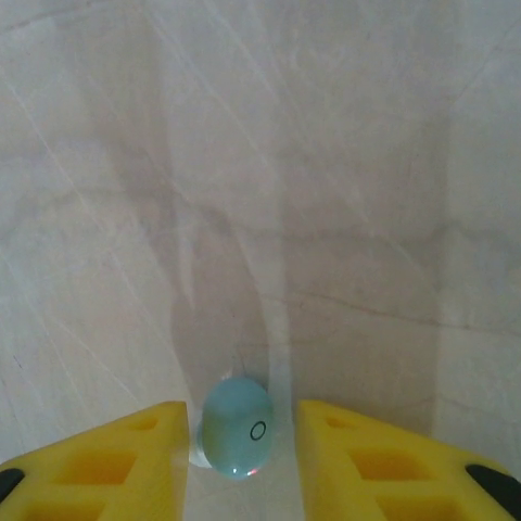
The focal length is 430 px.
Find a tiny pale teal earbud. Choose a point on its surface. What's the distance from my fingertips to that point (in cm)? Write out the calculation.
Where the fingertips would meet: at (240, 422), depth ≈ 9.3 cm
Tiny pale teal earbud: at (234, 436), depth ≈ 8.8 cm
Ahead = object depth - fingertip depth = 8.8 - 9.3 = -0.5 cm
Right of the fingertips ≈ -0.1 cm
Down from the fingertips ≈ 0.1 cm
Total distance = √(ahead² + right² + down²) = √((-0.5)² + (-0.1)² + 0.1²) = 0.5 cm
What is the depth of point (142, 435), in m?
0.07
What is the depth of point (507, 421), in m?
0.08
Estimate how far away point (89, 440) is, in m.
0.07
